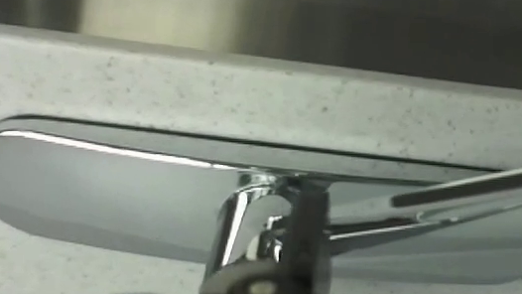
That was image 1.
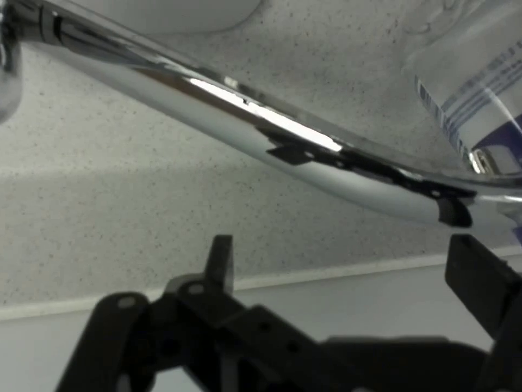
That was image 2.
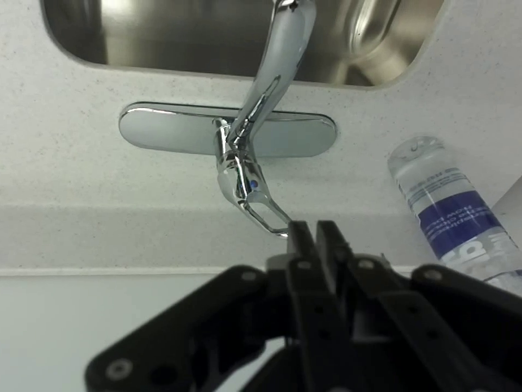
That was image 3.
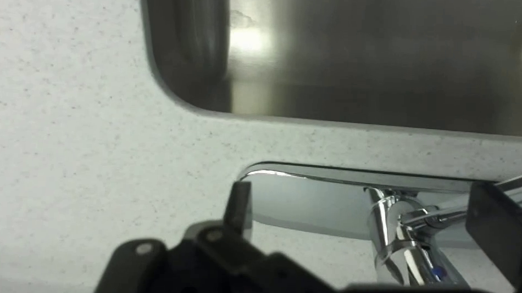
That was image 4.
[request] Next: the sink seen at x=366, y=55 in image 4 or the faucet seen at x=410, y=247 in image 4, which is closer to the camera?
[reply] faucet
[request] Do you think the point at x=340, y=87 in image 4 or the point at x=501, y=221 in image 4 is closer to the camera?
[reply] point at x=501, y=221 in image 4
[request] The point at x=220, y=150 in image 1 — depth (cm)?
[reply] 30.8
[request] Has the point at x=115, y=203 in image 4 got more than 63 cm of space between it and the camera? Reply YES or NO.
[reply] NO
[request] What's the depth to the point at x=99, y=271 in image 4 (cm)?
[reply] 40.8
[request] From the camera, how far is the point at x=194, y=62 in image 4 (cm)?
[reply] 38.5
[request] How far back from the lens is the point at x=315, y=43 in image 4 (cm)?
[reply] 41.7
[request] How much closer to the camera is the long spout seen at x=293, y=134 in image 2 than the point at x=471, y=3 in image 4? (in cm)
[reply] 24.2
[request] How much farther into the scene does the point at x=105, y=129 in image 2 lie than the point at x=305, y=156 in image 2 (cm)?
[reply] 11.9
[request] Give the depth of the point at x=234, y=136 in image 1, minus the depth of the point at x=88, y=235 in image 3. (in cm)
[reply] -18.4
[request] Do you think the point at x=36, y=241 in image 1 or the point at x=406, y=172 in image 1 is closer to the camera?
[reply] point at x=406, y=172 in image 1
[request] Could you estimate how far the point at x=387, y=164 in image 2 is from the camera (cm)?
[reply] 13.8
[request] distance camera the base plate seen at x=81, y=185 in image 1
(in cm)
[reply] 32.0
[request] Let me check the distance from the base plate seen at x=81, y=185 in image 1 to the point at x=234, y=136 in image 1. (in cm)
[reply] 6.6
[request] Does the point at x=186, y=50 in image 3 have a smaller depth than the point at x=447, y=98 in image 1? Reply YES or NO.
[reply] NO
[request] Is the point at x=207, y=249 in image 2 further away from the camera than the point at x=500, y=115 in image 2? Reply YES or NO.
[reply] YES
